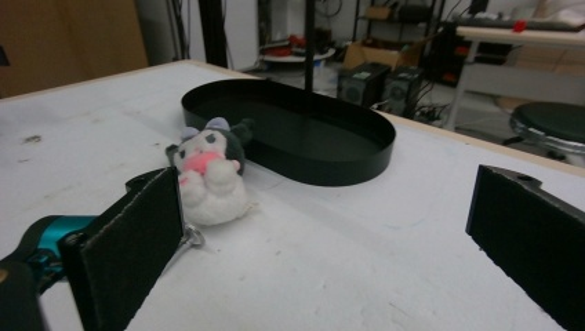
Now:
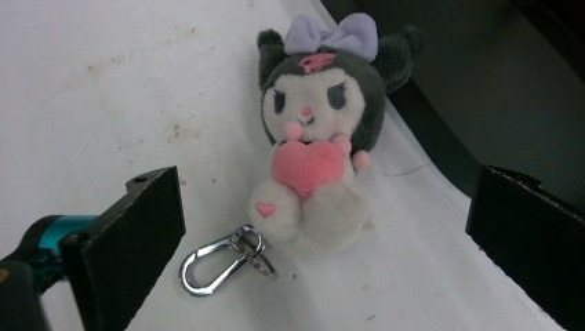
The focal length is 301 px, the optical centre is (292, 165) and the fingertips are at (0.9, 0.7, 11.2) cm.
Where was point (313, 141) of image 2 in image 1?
[202, 155]
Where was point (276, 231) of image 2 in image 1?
[192, 192]
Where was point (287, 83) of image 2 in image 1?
[185, 144]
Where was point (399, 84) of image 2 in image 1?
[247, 139]
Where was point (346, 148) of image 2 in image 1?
[220, 153]
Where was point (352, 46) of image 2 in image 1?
[215, 127]
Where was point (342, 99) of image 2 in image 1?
[213, 138]
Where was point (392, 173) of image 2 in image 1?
[265, 188]
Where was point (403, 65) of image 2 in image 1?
[245, 131]
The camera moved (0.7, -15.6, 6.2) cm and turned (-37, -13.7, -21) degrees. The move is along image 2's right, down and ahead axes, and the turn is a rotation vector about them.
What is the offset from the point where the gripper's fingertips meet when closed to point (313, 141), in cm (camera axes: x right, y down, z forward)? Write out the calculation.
Match in image 1: (202, 155)
Lens distortion: small
Without the rotation = (202, 155) rotated by (37, 13.7, 21) degrees = (317, -98)
Disparity in y = -98 - 141 = -239 px
Pixels from centre = -98 - 165 = -263 px
Depth = (focal length * move down - pixels from centre * move ahead) / disparity = (301 * (-15.6) - (-263) * 6.2) / (-239) = (-4695.6 - (-1630.6)) / (-239) = -3065 / (-239) = 12.8 cm
Right of the camera = (x - centre x) * depth / focal length = (313 - 292) * 12.8 / 301 = 0.9 cm
Down from the camera = (y - centre y) * depth / focal length = (141 - 165) * 12.8 / 301 = -1.0 cm
From the fingertips = (right, down, depth) - fingertips = (0.9, -1.0, 12.8) - (0.9, 0.7, 11.2) = (0.0, -1.7, 1.6) cm
Between the fingers? no
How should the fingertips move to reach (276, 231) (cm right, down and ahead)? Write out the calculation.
Match in image 1: (192, 192)
Lens distortion: small
Without the rotation = (192, 192) rotated by (37, 13.7, 21) degrees = (293, -47)
Disparity in y = -47 - 231 = -278 px
Pixels from centre = -47 - 165 = -212 px
Depth = (focal length * move down - pixels from centre * move ahead) / disparity = (301 * (-15.6) - (-212) * 6.2) / (-278) = (-4695.6 - (-1314.4)) / (-278) = -3381.2 / (-278) = 12.2 cm
Right of the camera = (x - centre x) * depth / focal length = (276 - 292) * 12.2 / 301 = -0.6 cm
Down from the camera = (y - centre y) * depth / focal length = (231 - 165) * 12.2 / 301 = 2.7 cm
From the fingertips = (right, down, depth) - fingertips = (-0.6, 2.7, 12.2) - (0.9, 0.7, 11.2) = (-1.5, 2.0, 1.0) cm
Between the fingers? no
